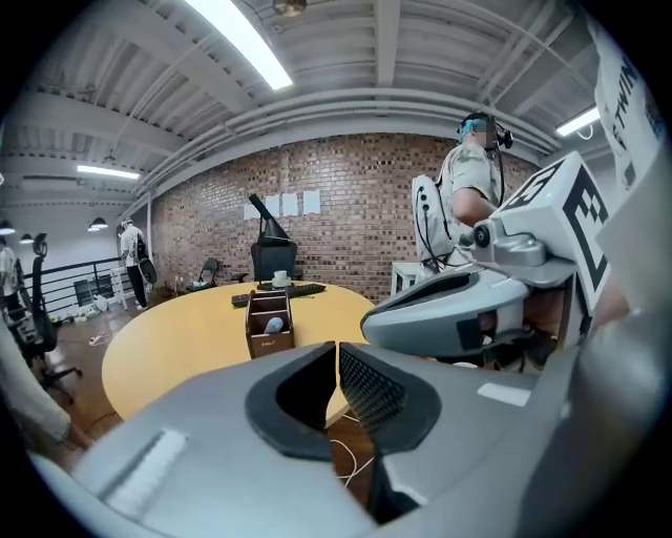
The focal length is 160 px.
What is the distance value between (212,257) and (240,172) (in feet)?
4.85

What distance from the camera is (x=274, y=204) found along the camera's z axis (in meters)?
1.98

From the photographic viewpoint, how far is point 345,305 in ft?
2.07

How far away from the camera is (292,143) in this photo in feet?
5.91

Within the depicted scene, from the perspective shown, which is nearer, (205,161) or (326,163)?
(326,163)

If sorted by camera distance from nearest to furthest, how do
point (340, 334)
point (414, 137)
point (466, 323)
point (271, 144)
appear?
point (466, 323)
point (340, 334)
point (414, 137)
point (271, 144)

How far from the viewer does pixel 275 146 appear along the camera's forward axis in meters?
1.84

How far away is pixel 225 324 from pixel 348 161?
2.03m

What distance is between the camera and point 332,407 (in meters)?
0.20

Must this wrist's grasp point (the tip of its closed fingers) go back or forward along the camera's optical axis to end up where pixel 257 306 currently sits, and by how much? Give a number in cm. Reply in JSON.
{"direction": "forward", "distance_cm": 27.9}

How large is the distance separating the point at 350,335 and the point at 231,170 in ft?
9.45

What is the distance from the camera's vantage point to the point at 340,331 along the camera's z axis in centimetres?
43.6

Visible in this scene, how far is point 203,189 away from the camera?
2.16m

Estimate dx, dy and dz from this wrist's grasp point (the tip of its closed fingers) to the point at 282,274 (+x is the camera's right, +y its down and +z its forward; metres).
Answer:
(-0.311, -0.006, 0.778)

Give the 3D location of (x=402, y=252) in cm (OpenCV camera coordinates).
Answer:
(80.0, -16.5, 179.6)

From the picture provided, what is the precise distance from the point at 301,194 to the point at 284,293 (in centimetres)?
178.0

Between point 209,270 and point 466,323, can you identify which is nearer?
point 466,323

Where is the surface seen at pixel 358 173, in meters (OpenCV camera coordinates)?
(0.279, -1.117, 1.737)

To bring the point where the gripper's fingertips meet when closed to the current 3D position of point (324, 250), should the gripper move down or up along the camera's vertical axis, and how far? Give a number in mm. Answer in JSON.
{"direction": "up", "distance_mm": 252}

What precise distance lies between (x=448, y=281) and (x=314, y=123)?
2.55m

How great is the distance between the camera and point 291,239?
6.581 feet

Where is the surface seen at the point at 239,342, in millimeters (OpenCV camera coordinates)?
(-255, 202, 362)

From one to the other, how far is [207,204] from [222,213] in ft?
1.48

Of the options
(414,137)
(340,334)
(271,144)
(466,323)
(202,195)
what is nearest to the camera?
(466,323)

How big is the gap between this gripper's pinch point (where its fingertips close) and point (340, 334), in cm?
33.6

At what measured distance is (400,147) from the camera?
1596mm

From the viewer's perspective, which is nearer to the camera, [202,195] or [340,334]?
[340,334]
